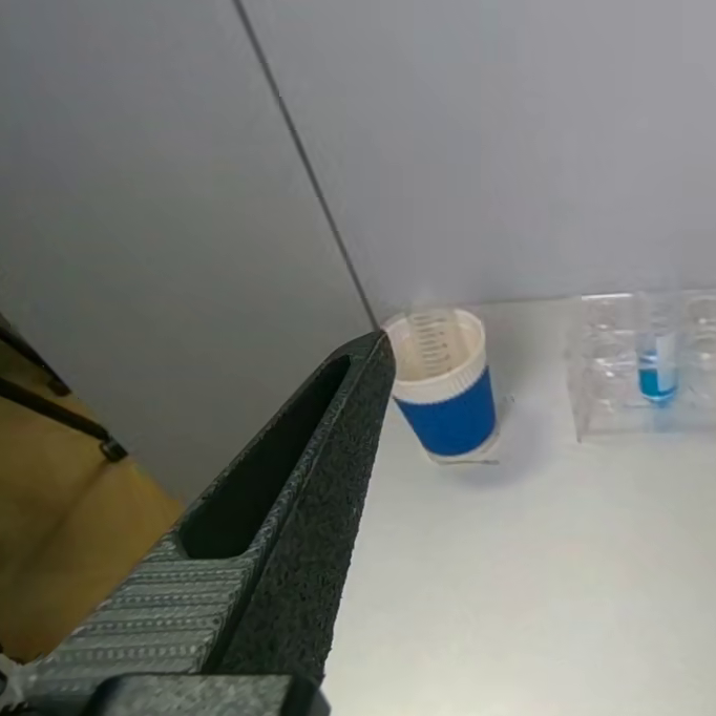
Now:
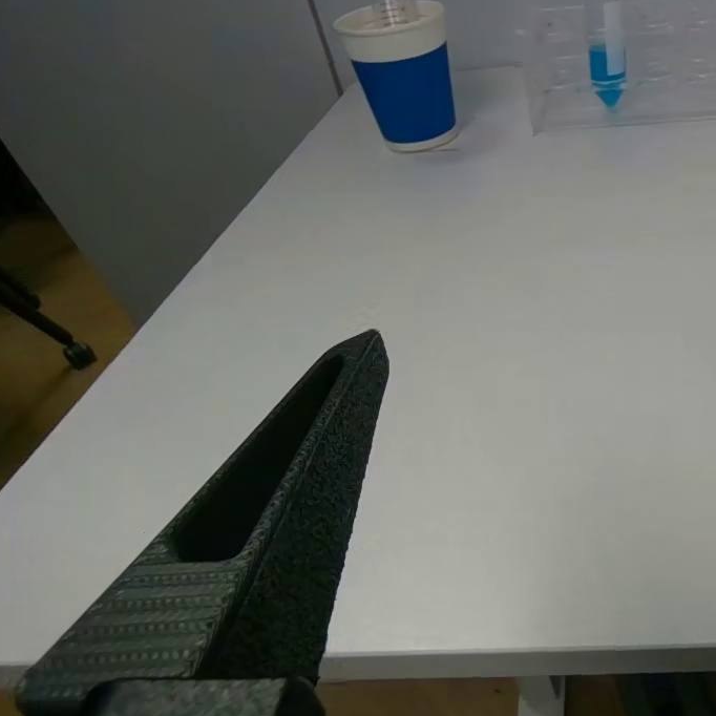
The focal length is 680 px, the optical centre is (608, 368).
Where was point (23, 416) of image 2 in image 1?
[61, 516]
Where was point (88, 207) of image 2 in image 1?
[126, 391]
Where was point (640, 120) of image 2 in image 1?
[691, 429]
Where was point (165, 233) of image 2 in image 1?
[200, 413]
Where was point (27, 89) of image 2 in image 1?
[69, 301]
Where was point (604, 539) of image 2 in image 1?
out of view
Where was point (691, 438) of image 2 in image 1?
out of view
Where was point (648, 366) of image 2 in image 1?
out of view
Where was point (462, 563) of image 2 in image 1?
out of view
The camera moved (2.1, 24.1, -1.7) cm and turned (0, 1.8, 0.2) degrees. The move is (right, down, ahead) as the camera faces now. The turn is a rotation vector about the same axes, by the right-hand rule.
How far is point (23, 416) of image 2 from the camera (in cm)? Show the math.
Same point in image 1: (61, 516)
Lens distortion: too large to triangulate
Depth: about 153.6 cm
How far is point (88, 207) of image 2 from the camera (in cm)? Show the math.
Same point in image 1: (126, 391)
Lens distortion: small
Without the rotation = (126, 391) rotated by (0, -1.8, -0.2) degrees = (93, 393)
Parallax in y = 393 - 207 = 186 px
Pixels from centre = 393 - 368 = 25 px
Depth = (focal length * move down - pixels from centre * move ahead) / parallax = (680 * 24.1 - 25 * (-1.7)) / 186 = (16388 - (-42.5)) / 186 = 16430.5 / 186 = 88.3 cm
